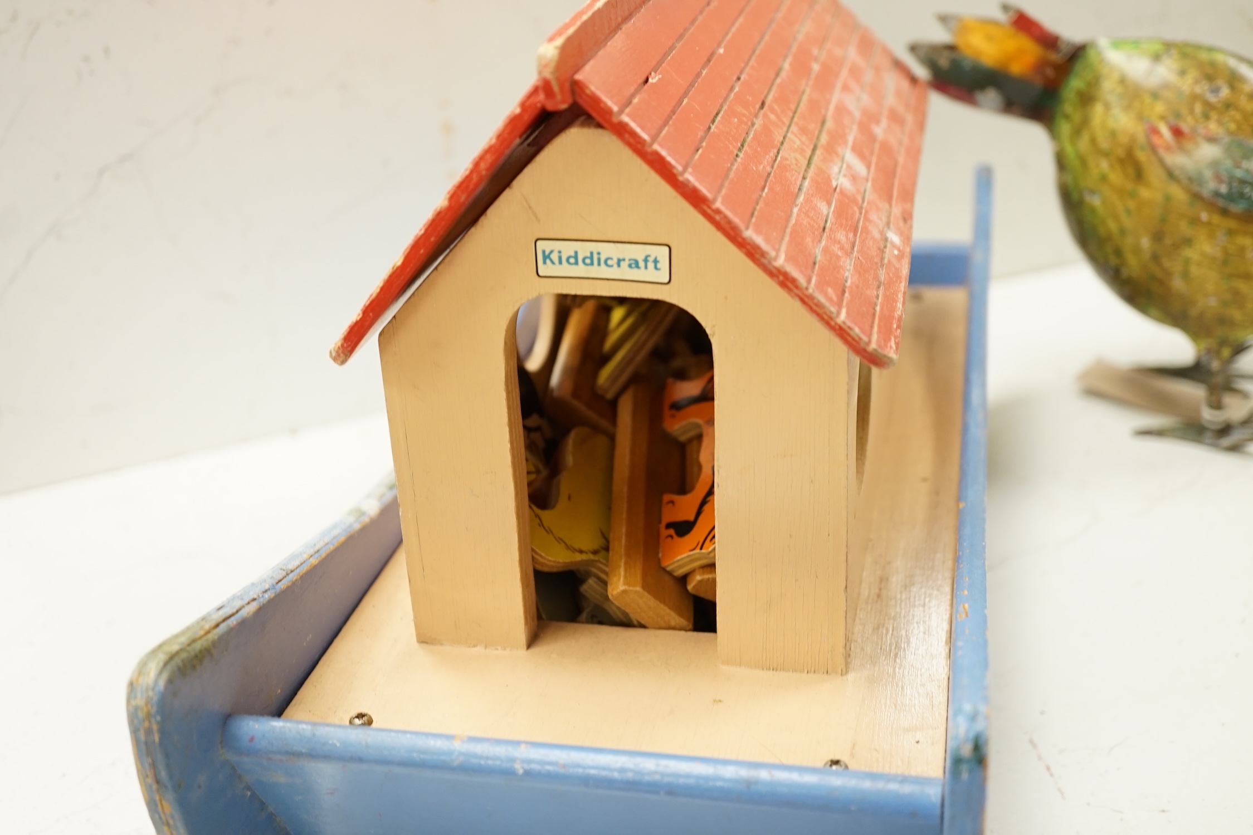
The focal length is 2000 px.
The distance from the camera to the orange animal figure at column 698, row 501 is 63.0 cm.
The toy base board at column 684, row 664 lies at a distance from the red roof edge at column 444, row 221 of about 15.4 cm.
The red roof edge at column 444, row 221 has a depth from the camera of 53.6 cm.
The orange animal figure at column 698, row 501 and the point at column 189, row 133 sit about 29.4 cm from each other.
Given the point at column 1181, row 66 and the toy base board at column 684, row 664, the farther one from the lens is the point at column 1181, row 66.
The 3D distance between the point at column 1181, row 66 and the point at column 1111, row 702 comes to 25.4 cm.
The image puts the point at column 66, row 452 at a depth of 83.3 cm.
